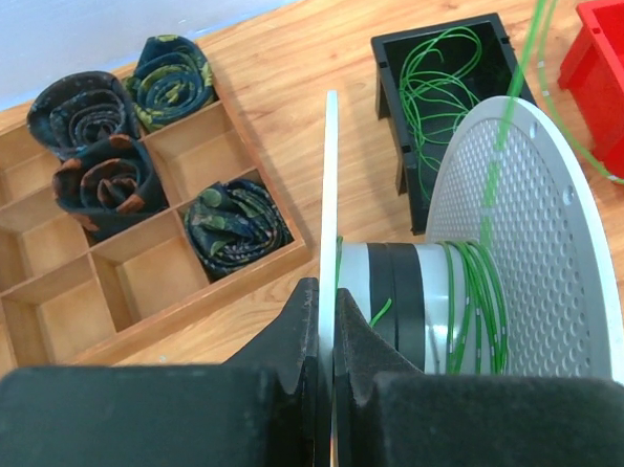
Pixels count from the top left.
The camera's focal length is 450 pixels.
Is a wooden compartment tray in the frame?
Yes
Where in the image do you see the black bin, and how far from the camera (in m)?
[385, 61], 0.40 m
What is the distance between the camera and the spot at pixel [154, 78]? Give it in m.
~0.47 m
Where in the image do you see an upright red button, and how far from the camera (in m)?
Not in view
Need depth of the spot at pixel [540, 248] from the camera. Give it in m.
~0.13 m
